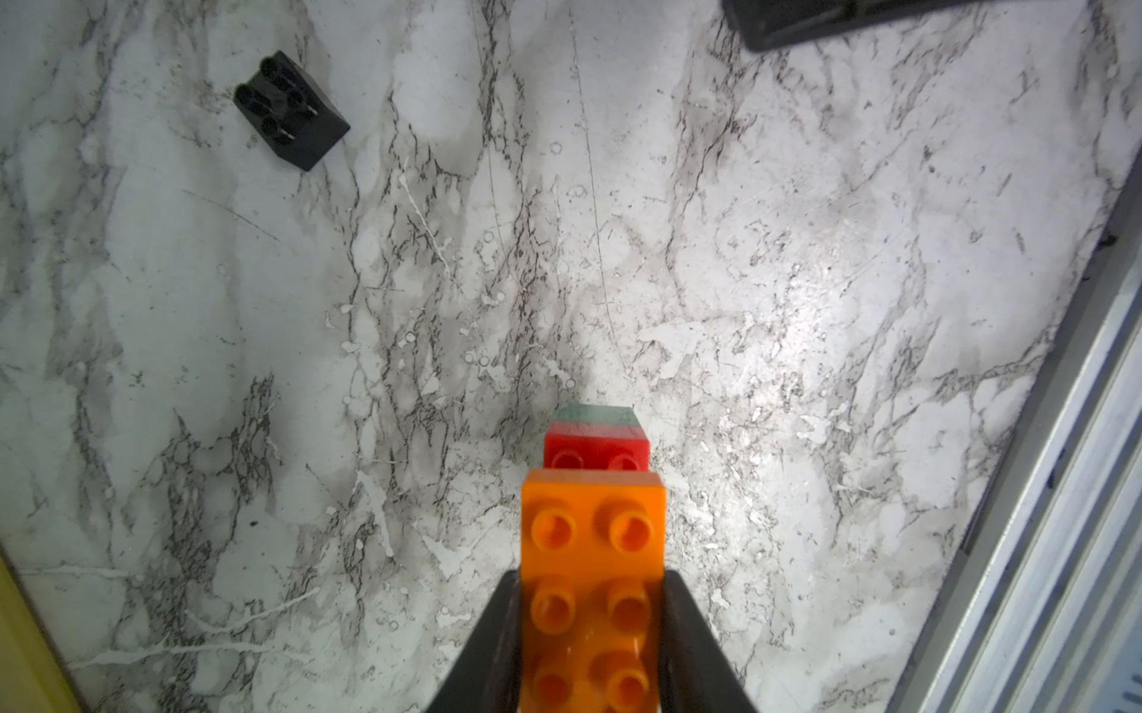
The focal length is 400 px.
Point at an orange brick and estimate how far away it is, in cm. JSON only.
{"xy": [592, 543], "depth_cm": 7.9}
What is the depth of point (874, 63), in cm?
18.9
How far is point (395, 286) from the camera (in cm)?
19.6
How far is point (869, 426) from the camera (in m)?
0.21
